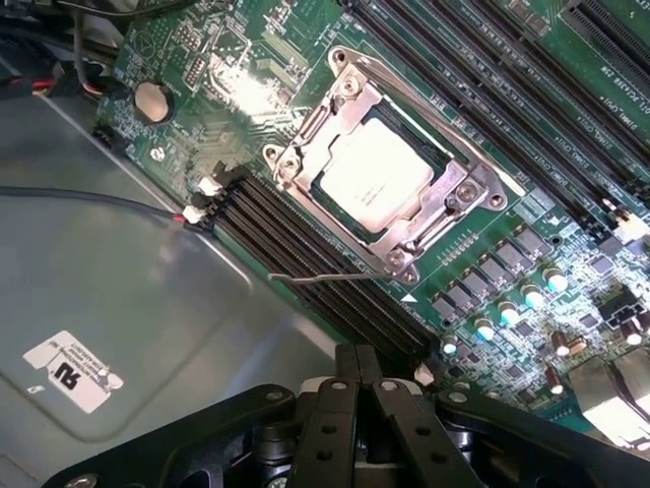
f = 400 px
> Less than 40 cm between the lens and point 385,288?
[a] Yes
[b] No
a
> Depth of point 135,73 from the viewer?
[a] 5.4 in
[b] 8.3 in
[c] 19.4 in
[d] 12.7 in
b
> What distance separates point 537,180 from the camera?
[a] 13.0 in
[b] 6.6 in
b
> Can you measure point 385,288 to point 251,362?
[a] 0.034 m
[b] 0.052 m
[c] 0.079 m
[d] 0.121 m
c
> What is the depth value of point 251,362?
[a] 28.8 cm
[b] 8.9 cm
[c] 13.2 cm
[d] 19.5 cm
d
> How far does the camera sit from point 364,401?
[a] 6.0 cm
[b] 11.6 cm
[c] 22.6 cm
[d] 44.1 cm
b
